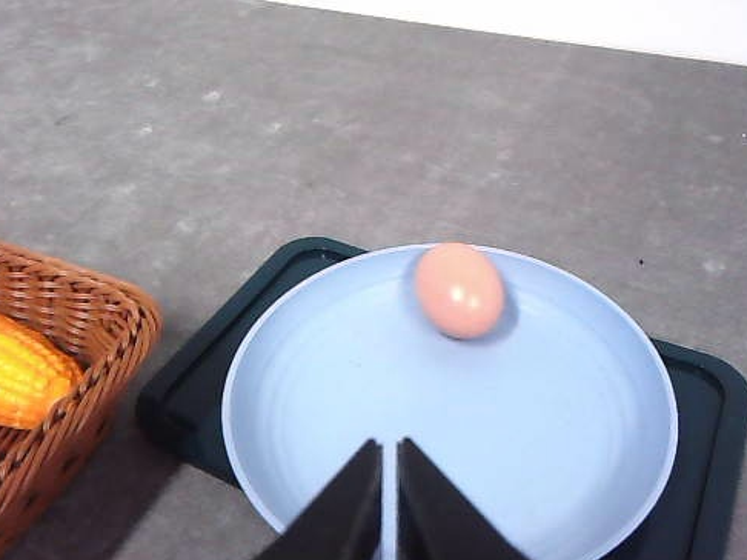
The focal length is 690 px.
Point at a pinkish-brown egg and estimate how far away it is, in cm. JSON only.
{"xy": [457, 282], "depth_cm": 34.2}
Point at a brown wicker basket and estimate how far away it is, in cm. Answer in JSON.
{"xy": [99, 317], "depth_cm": 32.6}
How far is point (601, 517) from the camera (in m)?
0.277
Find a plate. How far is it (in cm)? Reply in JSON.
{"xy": [546, 416], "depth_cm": 32.6}
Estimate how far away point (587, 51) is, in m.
0.636
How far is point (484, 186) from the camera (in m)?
0.482
